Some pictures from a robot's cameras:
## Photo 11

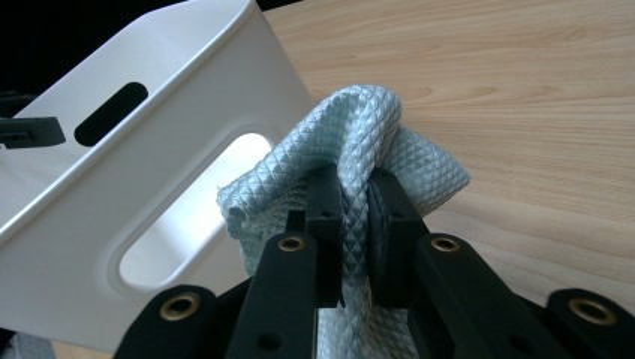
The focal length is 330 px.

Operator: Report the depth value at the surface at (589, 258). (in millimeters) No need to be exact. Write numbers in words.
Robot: one hundred fifty-one millimetres
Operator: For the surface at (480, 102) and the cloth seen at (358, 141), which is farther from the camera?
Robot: the surface at (480, 102)
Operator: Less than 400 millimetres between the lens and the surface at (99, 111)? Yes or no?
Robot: yes
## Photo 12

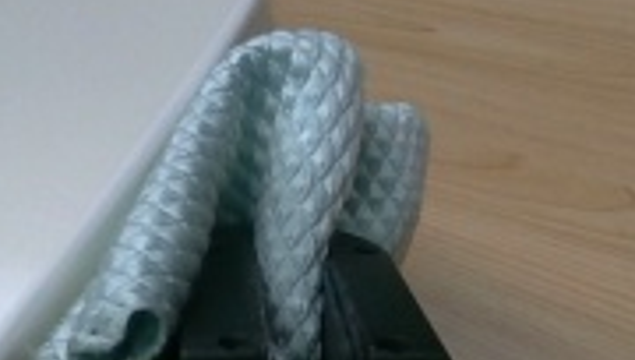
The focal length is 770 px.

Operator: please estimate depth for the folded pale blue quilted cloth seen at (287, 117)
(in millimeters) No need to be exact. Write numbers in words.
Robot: one hundred five millimetres
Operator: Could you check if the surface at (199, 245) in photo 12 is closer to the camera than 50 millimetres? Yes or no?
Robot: no
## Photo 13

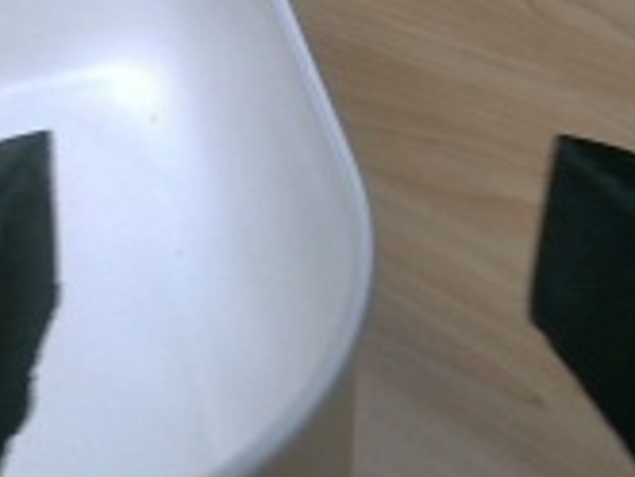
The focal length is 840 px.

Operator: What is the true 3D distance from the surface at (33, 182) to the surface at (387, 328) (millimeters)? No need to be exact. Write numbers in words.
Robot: one hundred eighty-three millimetres
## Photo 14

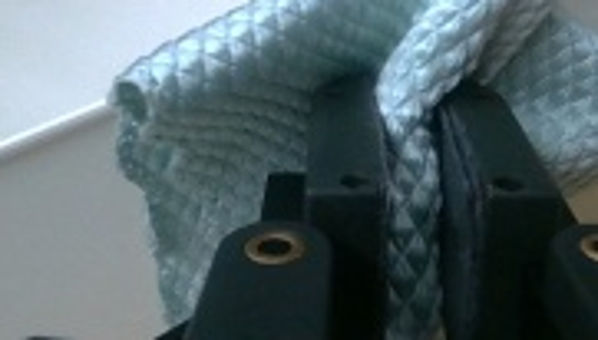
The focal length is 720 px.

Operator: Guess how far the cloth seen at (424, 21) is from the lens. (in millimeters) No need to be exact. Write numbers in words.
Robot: ninety-six millimetres
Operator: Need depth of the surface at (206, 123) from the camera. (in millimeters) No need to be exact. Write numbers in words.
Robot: ninety-six millimetres
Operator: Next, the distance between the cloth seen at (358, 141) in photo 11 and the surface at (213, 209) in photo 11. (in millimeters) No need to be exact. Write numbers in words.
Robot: two hundred forty millimetres
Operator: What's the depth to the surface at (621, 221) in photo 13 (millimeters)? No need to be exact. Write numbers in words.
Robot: eighty-eight millimetres
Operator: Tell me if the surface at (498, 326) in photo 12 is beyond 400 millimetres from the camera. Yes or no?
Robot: no
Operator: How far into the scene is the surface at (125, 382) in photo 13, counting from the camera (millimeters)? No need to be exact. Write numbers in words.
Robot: two hundred forty-five millimetres
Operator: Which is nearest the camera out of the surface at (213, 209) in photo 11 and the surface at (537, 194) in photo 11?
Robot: the surface at (537, 194) in photo 11
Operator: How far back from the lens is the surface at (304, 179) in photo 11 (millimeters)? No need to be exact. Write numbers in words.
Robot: one hundred millimetres
